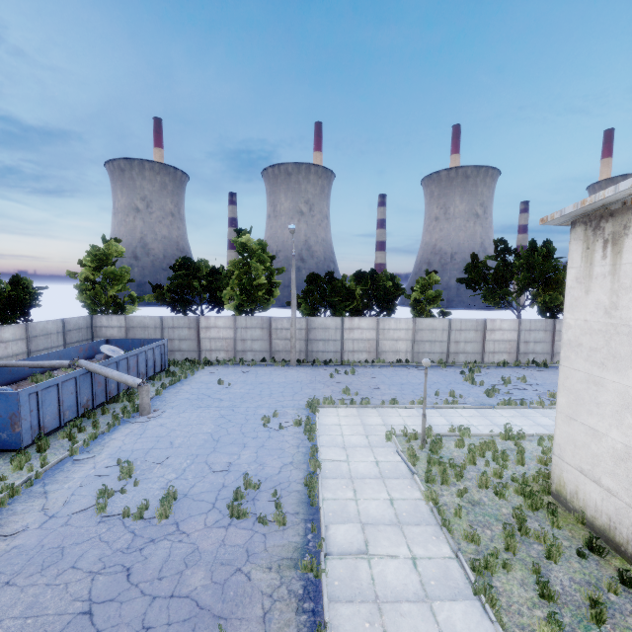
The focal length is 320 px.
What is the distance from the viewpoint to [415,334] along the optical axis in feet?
84.4

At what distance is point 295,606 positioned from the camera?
5980 mm

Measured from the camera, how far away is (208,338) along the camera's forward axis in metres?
25.6

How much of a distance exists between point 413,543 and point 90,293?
1138 inches

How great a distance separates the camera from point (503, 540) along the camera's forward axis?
766 cm

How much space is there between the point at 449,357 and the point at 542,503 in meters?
18.0

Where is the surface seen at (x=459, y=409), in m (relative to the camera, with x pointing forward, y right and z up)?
(16.11, 7.32, -4.76)

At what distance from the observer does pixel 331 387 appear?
19406 millimetres

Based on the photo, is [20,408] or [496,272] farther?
[496,272]

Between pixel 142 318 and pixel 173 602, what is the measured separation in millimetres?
22754

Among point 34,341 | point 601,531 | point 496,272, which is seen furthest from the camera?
point 496,272

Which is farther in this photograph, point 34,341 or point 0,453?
point 34,341

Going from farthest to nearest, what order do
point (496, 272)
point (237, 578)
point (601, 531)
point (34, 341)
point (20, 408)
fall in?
point (496, 272), point (34, 341), point (20, 408), point (601, 531), point (237, 578)

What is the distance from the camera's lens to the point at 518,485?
945cm

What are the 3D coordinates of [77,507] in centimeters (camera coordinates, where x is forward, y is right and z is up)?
(866, -654, -524)

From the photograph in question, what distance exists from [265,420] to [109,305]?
20226 mm

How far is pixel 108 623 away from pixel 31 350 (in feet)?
66.4

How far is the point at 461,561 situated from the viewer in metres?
6.94

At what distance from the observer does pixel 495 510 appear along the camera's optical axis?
8.76 m

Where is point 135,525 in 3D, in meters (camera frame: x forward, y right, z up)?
(8.04, -4.58, -5.34)

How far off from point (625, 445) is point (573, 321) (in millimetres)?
3154

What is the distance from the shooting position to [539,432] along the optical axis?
13.6 meters

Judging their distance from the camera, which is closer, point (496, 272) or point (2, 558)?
point (2, 558)
